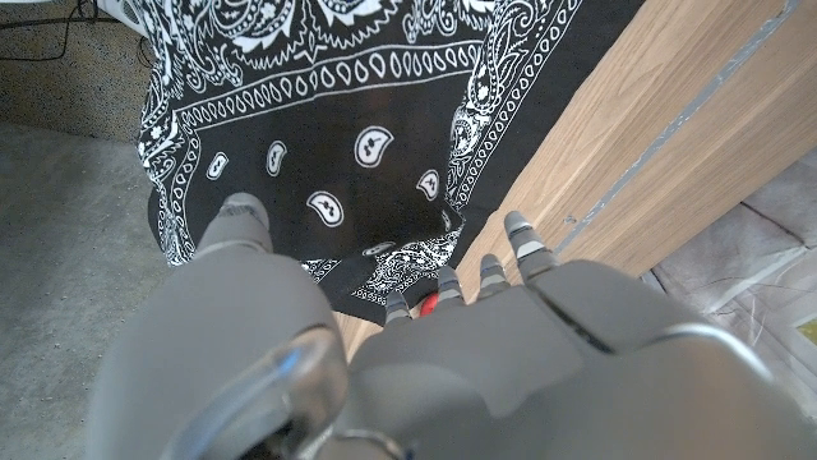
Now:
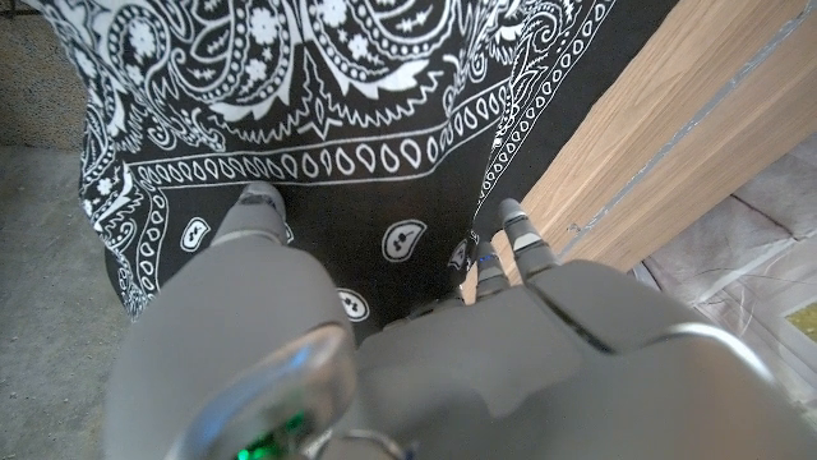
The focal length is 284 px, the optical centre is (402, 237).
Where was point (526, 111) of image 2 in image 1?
[511, 92]
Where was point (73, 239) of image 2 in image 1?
[120, 218]
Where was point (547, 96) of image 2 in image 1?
[530, 78]
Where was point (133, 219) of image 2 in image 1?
[174, 157]
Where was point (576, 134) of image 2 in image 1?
[562, 119]
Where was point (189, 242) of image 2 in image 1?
[213, 172]
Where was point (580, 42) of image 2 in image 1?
[556, 29]
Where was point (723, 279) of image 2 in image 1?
[733, 288]
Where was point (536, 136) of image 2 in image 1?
[523, 117]
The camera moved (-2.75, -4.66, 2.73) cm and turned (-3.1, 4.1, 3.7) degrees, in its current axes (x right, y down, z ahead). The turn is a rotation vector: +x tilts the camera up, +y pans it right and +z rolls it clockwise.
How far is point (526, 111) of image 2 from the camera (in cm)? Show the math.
In image 1: (511, 92)
Lens distortion: small, but non-square pixels can throw off triangulation
Estimated depth ≈ 22.7 cm
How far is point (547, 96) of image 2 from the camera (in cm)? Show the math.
In image 1: (530, 78)
Lens distortion: small, but non-square pixels can throw off triangulation
Estimated depth ≈ 22.3 cm
